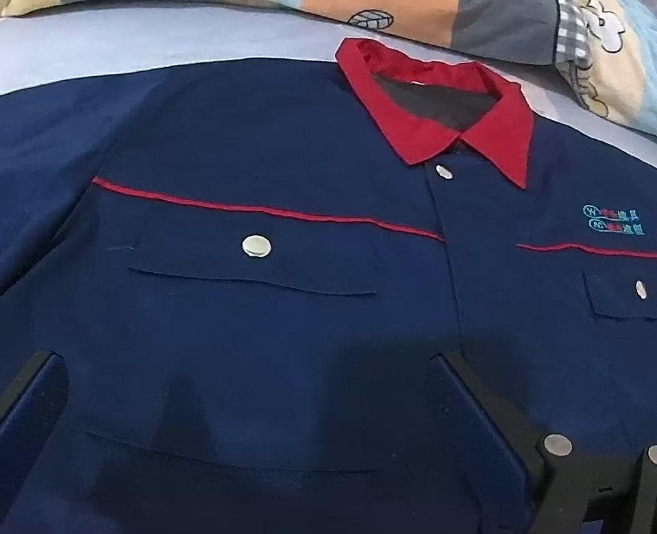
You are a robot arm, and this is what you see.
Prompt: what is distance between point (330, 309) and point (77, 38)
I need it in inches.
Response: 16.2

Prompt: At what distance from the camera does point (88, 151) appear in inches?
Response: 8.7

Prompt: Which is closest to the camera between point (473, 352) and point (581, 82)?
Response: point (473, 352)

